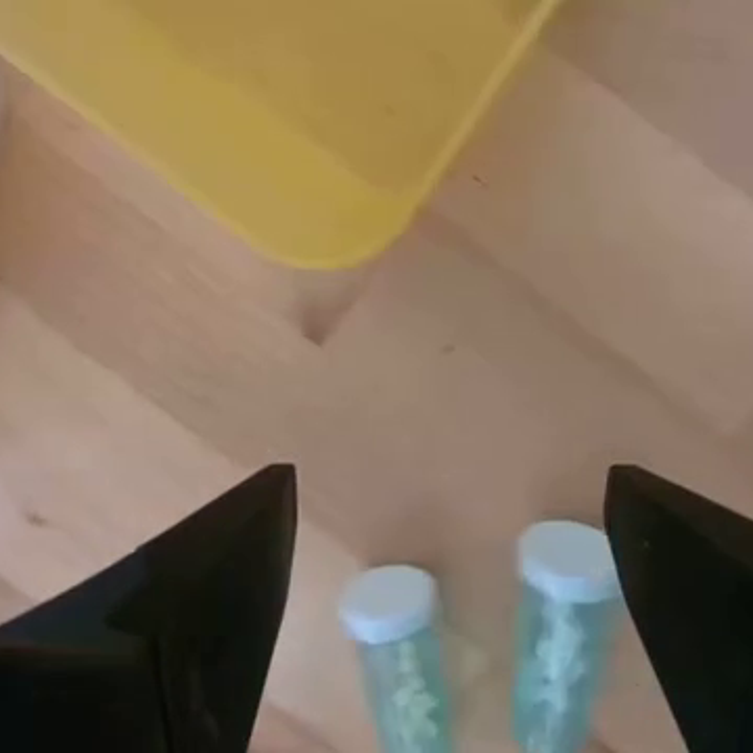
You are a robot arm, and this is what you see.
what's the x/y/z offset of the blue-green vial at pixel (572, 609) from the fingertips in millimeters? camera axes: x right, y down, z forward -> 35, 42, 65
